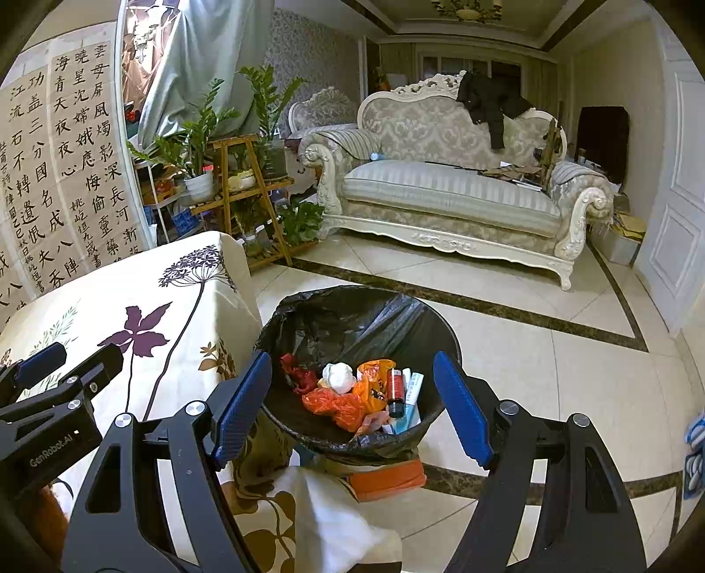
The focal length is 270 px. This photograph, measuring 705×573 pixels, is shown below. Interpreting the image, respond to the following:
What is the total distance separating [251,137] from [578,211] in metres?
1.689

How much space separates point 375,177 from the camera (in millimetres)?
1434

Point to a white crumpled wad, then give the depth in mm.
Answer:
[338,377], 366 mm

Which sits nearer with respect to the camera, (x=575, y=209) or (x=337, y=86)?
(x=575, y=209)

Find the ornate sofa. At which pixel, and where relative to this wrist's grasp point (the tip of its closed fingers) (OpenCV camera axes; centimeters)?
(445, 199), offset (47.5, -47.9, 117.6)

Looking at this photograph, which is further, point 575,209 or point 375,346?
point 575,209

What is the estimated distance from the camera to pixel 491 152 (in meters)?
1.561

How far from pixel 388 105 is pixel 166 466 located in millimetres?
2273

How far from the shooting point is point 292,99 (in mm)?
2640

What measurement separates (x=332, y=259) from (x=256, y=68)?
1.135 m

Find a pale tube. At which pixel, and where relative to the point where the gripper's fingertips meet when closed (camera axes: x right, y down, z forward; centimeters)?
(412, 392), offset (7.7, 10.6, 20.5)

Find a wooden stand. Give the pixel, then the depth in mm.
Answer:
(247, 194), 1218 mm

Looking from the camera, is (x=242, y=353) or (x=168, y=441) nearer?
(x=168, y=441)

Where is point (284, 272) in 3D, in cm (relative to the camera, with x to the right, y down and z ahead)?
(-38.7, -7.0, 149.0)

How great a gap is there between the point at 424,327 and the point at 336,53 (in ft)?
14.648

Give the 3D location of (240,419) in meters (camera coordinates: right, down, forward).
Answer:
(-0.037, 0.045, 0.077)

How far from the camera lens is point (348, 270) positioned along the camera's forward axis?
4.860 feet

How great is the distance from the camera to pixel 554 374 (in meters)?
0.829

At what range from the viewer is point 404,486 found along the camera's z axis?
1.532 feet

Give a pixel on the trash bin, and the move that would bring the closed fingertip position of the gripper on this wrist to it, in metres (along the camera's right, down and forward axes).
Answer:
[441, 329], offset (0.120, 0.025, 0.229)

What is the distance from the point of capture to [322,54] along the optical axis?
9.100ft

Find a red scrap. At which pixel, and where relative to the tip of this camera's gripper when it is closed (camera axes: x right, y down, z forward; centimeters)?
(298, 375), offset (-8.0, 9.2, 23.6)

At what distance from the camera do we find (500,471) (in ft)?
0.156
